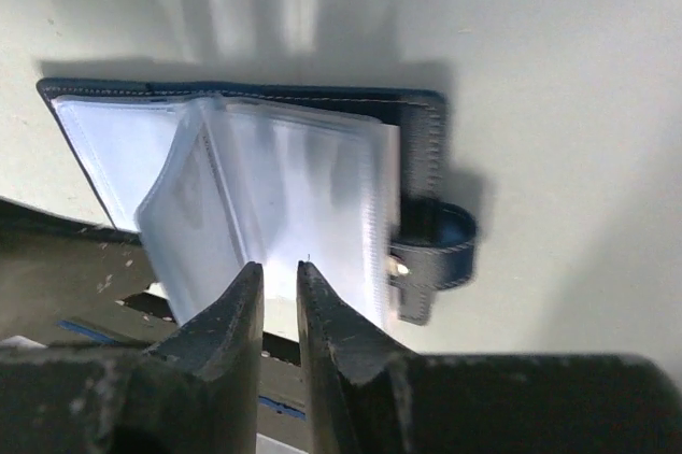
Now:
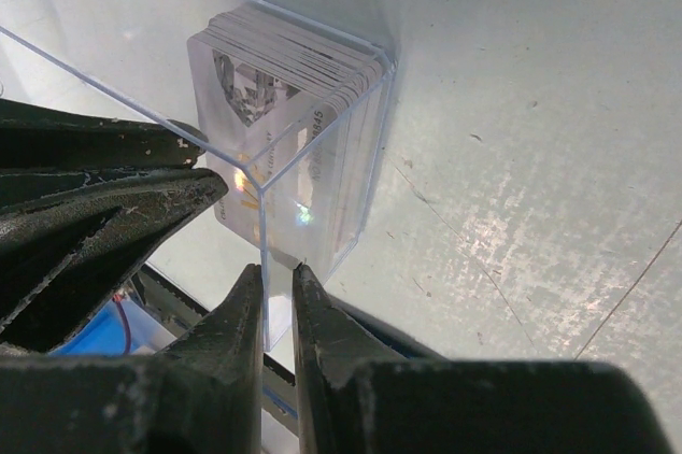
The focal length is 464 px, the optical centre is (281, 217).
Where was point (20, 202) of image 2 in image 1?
moved
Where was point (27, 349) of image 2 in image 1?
moved
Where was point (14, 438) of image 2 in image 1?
on the gripper
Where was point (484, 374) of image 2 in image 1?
on the gripper
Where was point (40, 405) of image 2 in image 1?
on the gripper
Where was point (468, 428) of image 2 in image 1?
on the gripper
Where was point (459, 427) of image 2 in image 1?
on the gripper
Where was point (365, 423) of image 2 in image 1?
on the gripper
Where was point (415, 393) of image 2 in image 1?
on the gripper
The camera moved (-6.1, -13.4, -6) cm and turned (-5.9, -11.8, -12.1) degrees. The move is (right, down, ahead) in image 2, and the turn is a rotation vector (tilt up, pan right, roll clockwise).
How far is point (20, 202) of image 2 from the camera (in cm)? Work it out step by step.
In image 1: it moved, so can't triangulate
Depth ≈ 11.3 cm
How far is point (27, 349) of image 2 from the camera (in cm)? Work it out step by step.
In image 1: it moved, so can't triangulate
Depth ≈ 14.1 cm
